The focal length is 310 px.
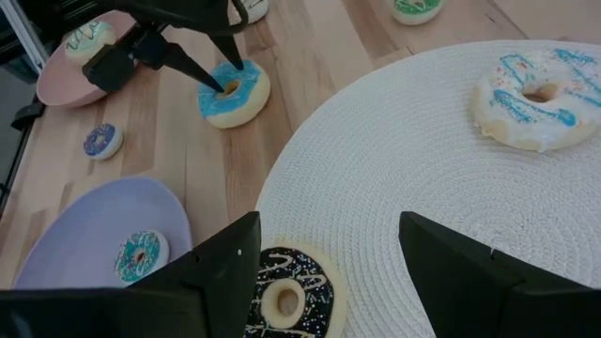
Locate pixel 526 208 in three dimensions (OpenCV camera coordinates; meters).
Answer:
(0.152, 0.024, 0.207)

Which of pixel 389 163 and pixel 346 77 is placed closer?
pixel 389 163

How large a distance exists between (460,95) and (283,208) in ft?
0.591

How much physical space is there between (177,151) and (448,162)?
0.272 m

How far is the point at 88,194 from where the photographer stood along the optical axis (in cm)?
31.9

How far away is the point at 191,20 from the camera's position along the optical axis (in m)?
0.257

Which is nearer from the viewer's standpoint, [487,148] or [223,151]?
[487,148]

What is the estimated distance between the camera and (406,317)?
0.656 feet

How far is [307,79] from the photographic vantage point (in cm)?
32.9

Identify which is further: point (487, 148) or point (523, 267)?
point (487, 148)

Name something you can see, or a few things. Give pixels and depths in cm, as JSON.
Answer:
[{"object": "chocolate donut", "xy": [288, 299], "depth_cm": 20.8}]

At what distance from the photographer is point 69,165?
393 millimetres

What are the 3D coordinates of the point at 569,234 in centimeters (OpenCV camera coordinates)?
(16.9, 3.9, 19.3)

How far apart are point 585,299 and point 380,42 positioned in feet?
1.048

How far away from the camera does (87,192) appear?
319mm

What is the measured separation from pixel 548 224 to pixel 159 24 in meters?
0.328

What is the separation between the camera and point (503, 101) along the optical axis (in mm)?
215

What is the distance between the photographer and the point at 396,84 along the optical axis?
287mm
